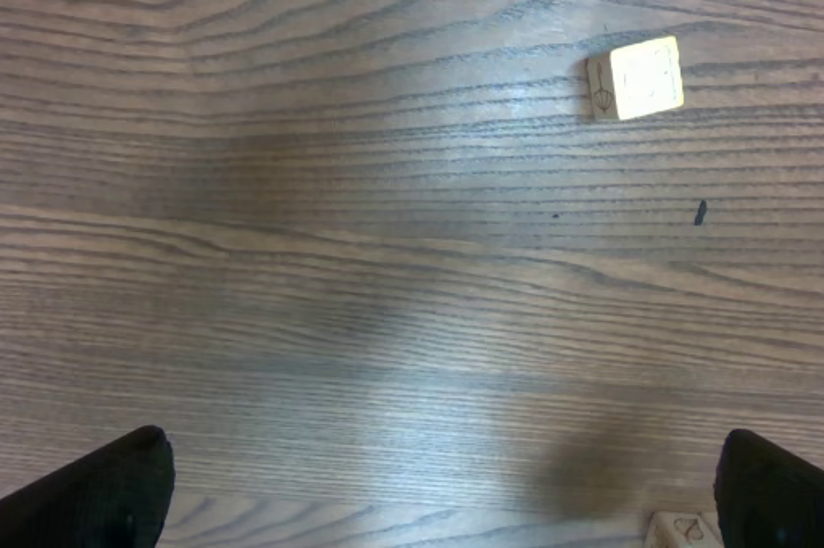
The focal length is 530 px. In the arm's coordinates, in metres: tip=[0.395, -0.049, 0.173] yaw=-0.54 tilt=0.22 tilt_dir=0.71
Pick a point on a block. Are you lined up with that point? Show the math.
Block: at (634, 74)
Where the gripper would land: (411, 250)
Offset right in the image: about 0.095 m
Offset up in the image: about 0.085 m
Image right, in the arm's axes = (cos(yaw), sin(yaw)) = (cos(-0.54), sin(-0.54)) = (0.858, -0.514)
Image up, in the arm's axes = (-sin(yaw), cos(yaw)) = (0.514, 0.858)
Move = offset right * image right + offset up * image up = 0.095 * (0.858, -0.514) + 0.085 * (0.514, 0.858) = (0.125, 0.024) m
Goal = tip + move = (0.395, -0.049) + (0.125, 0.024) = (0.520, -0.025) m
Distance to move = sqrt(0.125^2 + 0.024^2) = 0.127 m
Lined up (within 0.02 m)? 0.127 >= 0.02, so no
